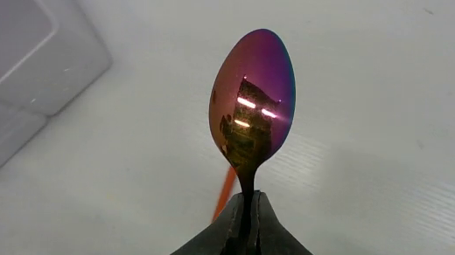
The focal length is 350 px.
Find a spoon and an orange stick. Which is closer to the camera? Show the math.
Spoon: pixel (254, 90), depth ~ 12.6 cm
Orange stick: pixel (228, 180), depth ~ 29.0 cm
Compare the depths: 12.6 < 29.0
Answer: spoon
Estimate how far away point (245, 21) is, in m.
0.314
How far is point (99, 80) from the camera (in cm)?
35.0
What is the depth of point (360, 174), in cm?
26.3
